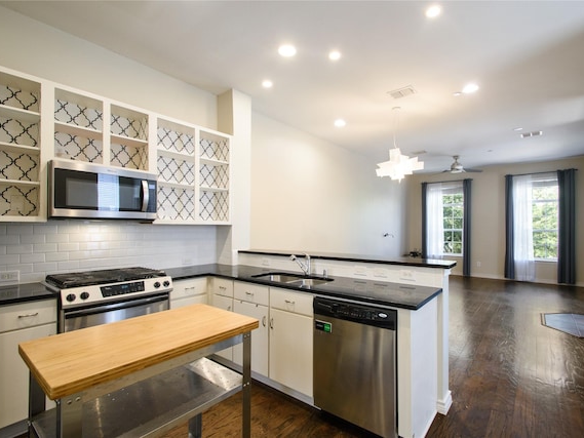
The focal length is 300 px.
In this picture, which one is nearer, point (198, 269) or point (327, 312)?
point (327, 312)

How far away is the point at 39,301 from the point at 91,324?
0.35 metres

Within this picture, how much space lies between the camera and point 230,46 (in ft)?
8.97

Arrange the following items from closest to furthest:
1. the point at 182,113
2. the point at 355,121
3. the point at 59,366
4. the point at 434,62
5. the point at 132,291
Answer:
the point at 59,366
the point at 132,291
the point at 434,62
the point at 182,113
the point at 355,121

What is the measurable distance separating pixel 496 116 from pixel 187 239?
14.8 ft

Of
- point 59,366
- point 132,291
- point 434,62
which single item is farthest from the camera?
point 434,62

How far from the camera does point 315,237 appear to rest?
5310 millimetres

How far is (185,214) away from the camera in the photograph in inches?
130

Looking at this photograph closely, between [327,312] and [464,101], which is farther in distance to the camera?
[464,101]

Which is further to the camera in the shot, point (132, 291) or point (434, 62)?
point (434, 62)

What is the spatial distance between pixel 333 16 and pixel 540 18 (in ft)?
5.19

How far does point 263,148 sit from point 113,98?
1947 millimetres

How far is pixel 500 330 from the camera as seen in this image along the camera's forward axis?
3.90 metres

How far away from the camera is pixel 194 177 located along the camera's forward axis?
3223 mm

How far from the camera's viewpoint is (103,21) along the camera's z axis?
8.04 ft

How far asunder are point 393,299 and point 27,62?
3.29 m

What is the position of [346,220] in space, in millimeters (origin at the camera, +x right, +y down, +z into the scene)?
(1142, 21, 6187)

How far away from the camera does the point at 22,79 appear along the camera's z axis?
85.7 inches

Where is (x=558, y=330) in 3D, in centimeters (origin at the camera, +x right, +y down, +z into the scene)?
(355, 149, 385)

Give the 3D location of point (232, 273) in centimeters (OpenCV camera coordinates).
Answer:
(-59, 54, 298)

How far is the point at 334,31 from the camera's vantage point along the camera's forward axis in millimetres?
2436

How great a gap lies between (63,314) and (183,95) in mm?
2488

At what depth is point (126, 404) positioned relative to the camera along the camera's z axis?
4.46 feet
